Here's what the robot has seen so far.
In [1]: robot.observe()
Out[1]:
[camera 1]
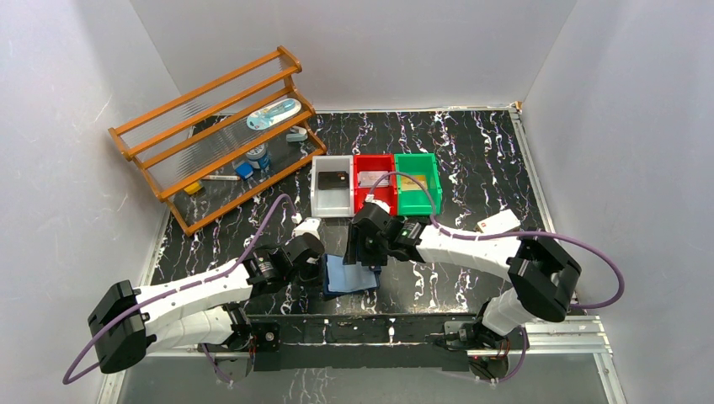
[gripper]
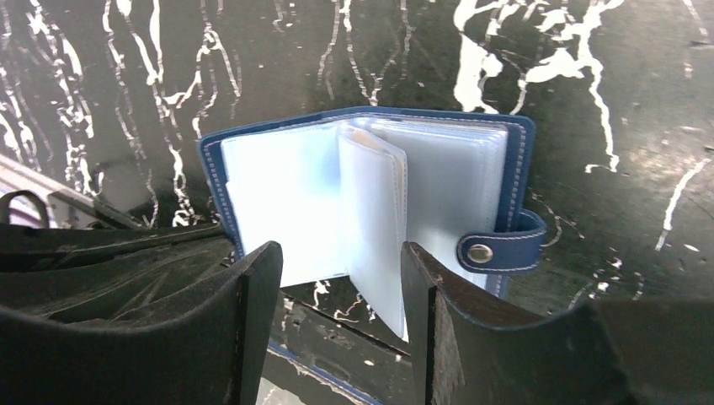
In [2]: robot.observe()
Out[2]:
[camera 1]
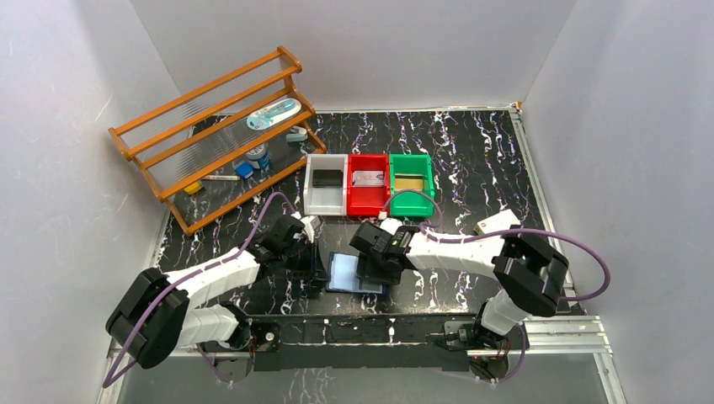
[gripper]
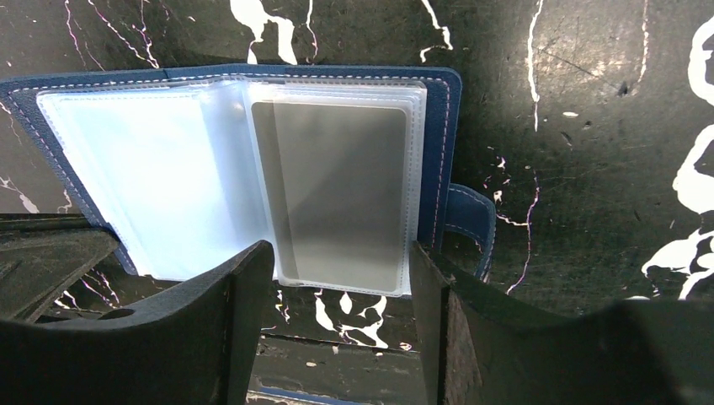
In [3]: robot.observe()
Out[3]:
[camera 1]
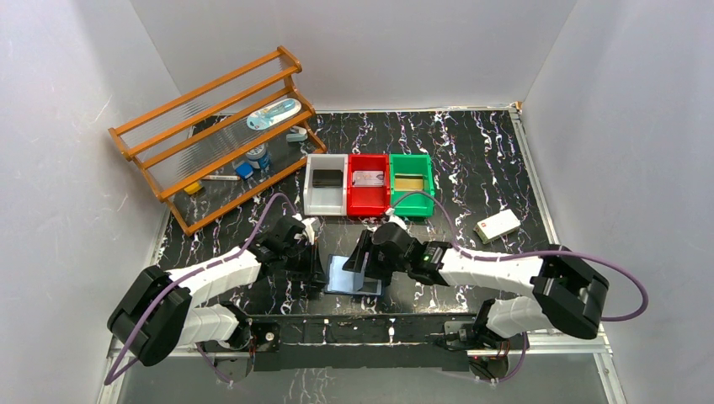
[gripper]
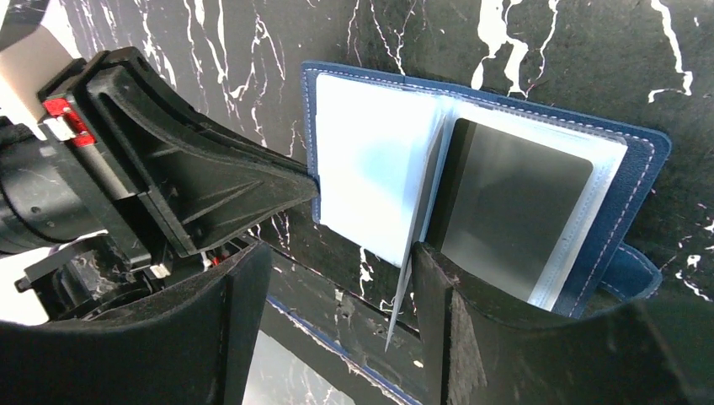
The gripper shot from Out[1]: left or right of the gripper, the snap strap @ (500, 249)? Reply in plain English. For the snap strap @ (500, 249), it's right.
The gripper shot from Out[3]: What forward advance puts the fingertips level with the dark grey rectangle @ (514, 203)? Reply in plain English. Approximately 1.2 cm.
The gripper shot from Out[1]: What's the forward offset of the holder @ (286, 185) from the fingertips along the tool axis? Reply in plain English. About 4.1 cm along the axis.
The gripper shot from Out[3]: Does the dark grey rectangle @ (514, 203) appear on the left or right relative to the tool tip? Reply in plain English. Easy: right.
